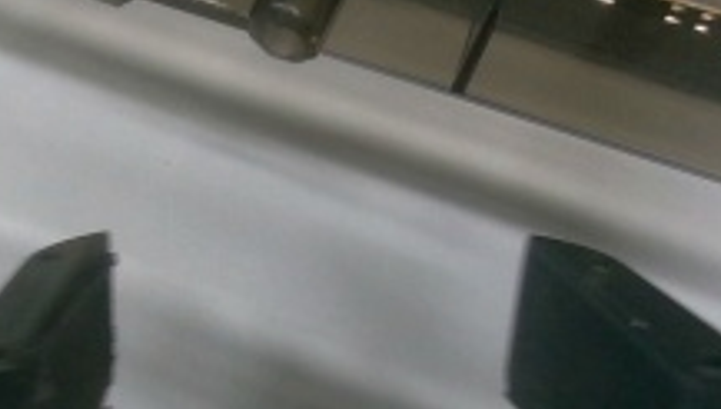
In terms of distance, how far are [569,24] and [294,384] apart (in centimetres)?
8.9

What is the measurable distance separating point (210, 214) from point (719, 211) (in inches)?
4.79

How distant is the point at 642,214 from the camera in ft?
0.60

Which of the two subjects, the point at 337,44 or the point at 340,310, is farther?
the point at 340,310

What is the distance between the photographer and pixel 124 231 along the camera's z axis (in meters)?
0.16

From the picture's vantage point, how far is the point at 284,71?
0.19 metres

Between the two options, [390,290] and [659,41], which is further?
[390,290]

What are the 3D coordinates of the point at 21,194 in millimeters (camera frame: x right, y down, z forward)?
(-78, -3, 157)

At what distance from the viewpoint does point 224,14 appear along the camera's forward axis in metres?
0.09

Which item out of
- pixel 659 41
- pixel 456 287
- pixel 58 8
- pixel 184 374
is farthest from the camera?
pixel 58 8

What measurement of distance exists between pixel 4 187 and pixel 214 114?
0.174 feet

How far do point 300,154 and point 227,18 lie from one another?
8.3 centimetres

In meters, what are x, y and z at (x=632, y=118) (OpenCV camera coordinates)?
(0.035, -0.011, 0.103)

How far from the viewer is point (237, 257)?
15.9 centimetres

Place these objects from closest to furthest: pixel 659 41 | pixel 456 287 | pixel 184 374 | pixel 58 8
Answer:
pixel 659 41
pixel 184 374
pixel 456 287
pixel 58 8

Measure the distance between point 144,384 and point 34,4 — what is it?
0.11 meters

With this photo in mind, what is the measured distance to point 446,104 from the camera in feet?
0.63

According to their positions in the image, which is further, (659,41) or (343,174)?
(343,174)

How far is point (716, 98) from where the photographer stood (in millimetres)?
96

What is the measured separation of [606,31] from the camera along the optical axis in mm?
91

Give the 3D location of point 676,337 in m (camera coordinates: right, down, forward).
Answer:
(0.032, 0.014, 0.079)

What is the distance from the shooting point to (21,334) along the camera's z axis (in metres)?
0.07

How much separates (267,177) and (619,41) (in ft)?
0.31
